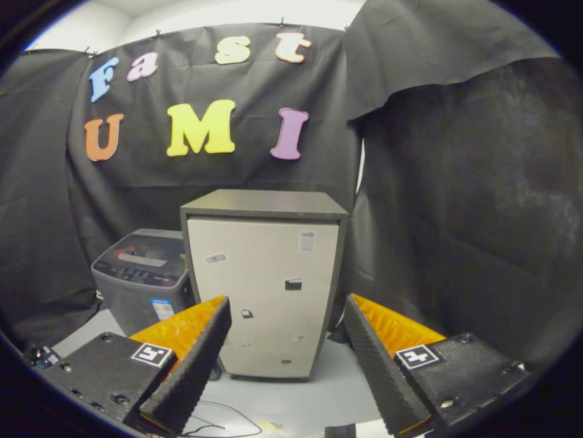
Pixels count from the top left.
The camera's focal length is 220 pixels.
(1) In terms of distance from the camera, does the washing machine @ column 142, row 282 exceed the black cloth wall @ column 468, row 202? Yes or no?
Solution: Yes.
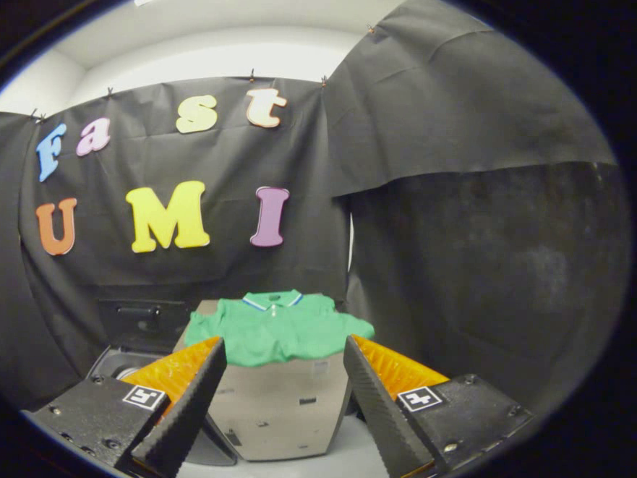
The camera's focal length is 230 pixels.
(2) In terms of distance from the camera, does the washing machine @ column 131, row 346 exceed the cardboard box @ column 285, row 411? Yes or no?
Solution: Yes.
